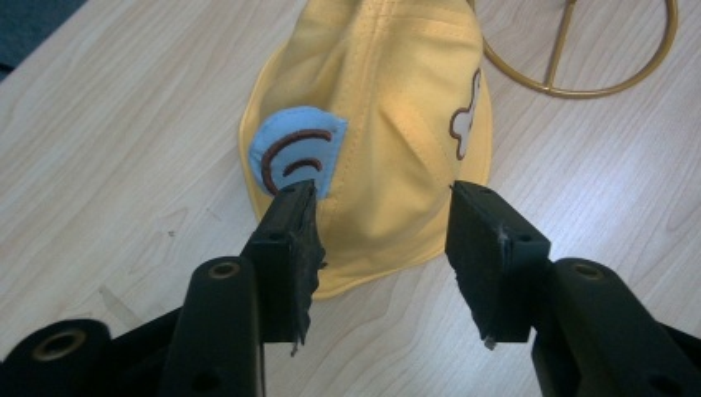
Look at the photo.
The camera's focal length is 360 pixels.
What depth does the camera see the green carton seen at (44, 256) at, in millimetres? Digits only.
no green carton in this image

Are the camera and the blue ear seen at (293, 157) less than 70 mm apart? Answer yes or no.
no

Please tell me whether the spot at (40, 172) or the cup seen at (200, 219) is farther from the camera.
not in frame

What is the depth value of the spot at (510, 105), in millimetres? Digits only.
271

